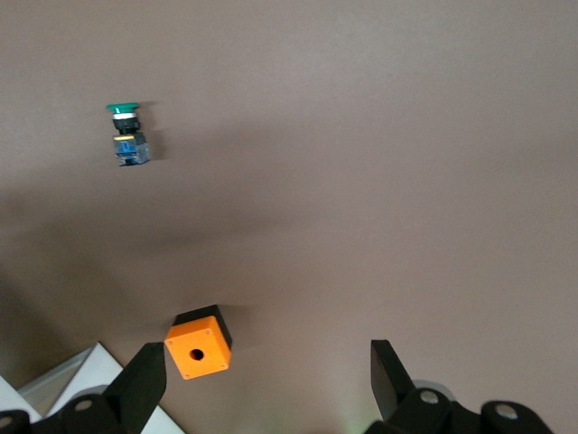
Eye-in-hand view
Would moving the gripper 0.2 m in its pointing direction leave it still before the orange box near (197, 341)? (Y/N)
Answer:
Y
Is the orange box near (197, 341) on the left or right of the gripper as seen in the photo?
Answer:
left
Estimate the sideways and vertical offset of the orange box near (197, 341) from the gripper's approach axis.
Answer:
left: 0.124 m, then down: 0.160 m
